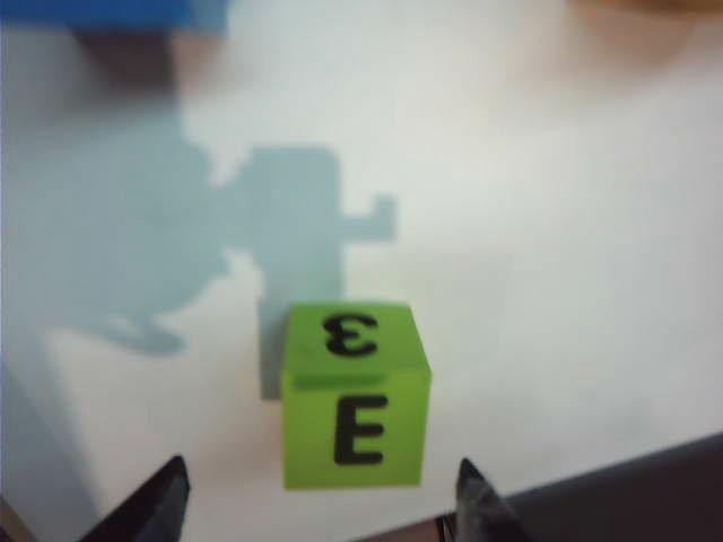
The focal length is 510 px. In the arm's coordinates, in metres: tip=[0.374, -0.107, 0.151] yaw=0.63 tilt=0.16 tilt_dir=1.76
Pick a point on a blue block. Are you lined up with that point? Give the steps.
Blue block: at (57, 16)
Spot straight below the gripper: (330, 261)
Error right in the image ≈ -0.063 m
Error up in the image ≈ 0.080 m
Image right, in the arm's axes = (cos(yaw), sin(yaw)) = (cos(0.63), sin(0.63)) = (0.808, 0.589)
Image up, in the arm's axes = (-sin(yaw), cos(yaw)) = (-0.589, 0.808)
Move = error right × image right + error up × image up = -0.063 × (0.808, 0.589) + 0.080 × (-0.589, 0.808) = (-0.098, 0.028) m
Goal = tip + move = (0.374, -0.107) + (-0.098, 0.028) = (0.276, -0.079) m
Length of the move = √((-0.098)² + 0.028²) = 0.102 m
Lined up (within 0.02 m)? 0.102 ≥ 0.02, so no
